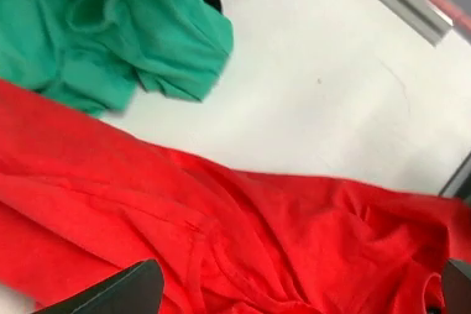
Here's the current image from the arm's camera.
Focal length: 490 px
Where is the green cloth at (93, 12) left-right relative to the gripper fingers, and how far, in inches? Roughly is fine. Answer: Left 7 inches
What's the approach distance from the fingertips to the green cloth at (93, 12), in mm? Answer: About 312 millimetres
